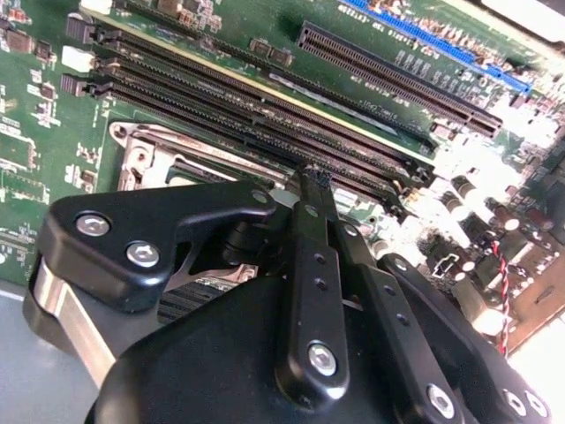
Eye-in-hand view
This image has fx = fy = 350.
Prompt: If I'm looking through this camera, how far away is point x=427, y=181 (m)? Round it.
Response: About 0.14 metres.

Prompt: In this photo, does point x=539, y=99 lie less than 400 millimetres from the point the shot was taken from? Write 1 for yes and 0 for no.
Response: 1

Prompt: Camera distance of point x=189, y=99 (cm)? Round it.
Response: About 14 centimetres from the camera.

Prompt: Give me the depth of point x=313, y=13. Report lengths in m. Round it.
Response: It's about 0.13 metres away.

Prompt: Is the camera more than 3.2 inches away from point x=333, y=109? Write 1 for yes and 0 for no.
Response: 1

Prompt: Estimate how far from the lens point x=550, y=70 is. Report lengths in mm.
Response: The depth is 86 millimetres.

